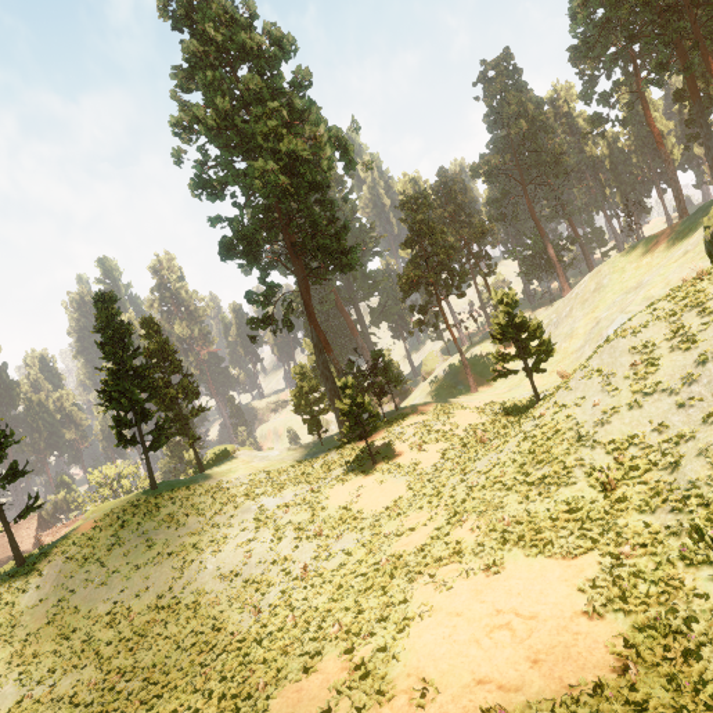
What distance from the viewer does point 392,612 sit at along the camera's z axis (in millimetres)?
14725

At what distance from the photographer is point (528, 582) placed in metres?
13.2

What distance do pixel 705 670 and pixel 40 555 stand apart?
36.1 meters

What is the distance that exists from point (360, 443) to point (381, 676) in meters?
23.6

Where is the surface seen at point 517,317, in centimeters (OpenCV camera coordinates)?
(1072, -269, 2947)

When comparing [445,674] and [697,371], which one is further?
[697,371]

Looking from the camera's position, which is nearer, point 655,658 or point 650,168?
point 655,658

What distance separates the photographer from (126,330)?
1412 inches

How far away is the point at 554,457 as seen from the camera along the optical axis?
57.1ft

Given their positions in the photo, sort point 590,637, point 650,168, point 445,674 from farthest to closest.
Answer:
point 650,168 > point 445,674 > point 590,637

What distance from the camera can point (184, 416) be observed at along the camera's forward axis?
43255 millimetres

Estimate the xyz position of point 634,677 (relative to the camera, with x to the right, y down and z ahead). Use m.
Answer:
(5.54, 6.35, 9.24)

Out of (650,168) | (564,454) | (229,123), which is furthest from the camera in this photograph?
(650,168)

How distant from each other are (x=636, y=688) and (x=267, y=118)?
120 ft

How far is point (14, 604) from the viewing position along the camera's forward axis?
27.0 meters

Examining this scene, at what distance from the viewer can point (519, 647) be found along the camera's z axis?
1137 cm

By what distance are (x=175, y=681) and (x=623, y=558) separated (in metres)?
17.1

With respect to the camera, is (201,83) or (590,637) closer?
(590,637)

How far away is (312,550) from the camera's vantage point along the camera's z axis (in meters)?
23.7

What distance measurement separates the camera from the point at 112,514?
32.8m

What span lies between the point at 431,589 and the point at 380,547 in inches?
230

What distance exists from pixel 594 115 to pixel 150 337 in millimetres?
60495

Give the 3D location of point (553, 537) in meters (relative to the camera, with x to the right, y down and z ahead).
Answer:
(6.12, 5.59, 14.19)
